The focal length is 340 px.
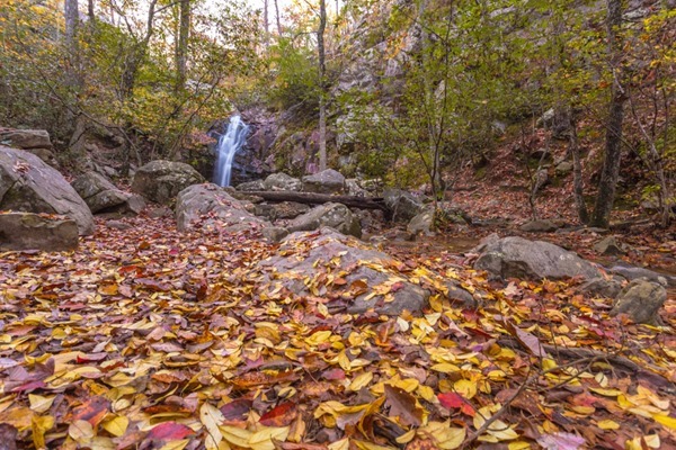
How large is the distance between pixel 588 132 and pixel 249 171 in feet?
48.2

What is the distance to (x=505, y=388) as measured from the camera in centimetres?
148

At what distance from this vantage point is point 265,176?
18.0 metres

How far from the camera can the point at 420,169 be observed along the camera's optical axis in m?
11.2

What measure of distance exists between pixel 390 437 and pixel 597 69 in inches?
285

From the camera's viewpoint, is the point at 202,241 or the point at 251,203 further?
the point at 251,203

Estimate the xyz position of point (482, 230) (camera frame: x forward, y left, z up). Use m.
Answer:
(7.45, -3.20, -0.11)

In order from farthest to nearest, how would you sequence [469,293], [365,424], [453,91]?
1. [453,91]
2. [469,293]
3. [365,424]

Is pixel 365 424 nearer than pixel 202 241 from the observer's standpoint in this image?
Yes

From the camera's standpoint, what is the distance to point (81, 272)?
302cm

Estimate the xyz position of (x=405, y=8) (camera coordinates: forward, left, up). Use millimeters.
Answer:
(6105, -1215, 3931)

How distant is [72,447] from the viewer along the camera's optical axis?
1.05m

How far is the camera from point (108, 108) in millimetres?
9180

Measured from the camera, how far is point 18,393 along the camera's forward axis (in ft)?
4.14

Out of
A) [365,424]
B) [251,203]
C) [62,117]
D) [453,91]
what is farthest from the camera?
[62,117]

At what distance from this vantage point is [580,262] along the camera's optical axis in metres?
3.57

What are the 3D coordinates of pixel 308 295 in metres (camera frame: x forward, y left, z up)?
(2.55, 0.23, -0.53)

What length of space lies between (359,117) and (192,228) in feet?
16.0

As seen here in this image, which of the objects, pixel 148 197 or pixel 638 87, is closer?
pixel 638 87

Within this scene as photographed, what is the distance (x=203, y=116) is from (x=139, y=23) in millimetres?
3015

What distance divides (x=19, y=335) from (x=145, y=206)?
7410 millimetres

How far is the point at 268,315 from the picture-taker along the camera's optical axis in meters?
2.24

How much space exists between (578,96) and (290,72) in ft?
34.1
